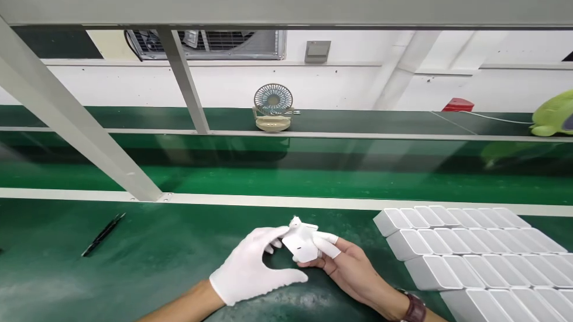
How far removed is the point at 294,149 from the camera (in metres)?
0.95

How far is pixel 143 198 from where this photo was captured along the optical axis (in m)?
0.41

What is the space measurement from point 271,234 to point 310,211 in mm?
169

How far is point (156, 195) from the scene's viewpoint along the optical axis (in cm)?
42.8

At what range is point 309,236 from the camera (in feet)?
0.94

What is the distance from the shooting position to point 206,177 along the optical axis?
0.52 m

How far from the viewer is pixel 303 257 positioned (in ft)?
0.86

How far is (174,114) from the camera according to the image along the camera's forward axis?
1.15 metres

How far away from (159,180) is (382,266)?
0.60 meters

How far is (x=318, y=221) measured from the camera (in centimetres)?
40.0

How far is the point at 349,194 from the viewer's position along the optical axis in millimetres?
496

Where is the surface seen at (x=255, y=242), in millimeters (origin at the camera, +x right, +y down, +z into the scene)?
(-47, 165, 259)

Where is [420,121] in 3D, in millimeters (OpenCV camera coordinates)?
(863, -327, 1327)

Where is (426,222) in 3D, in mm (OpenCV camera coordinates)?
(272, 160, 366)
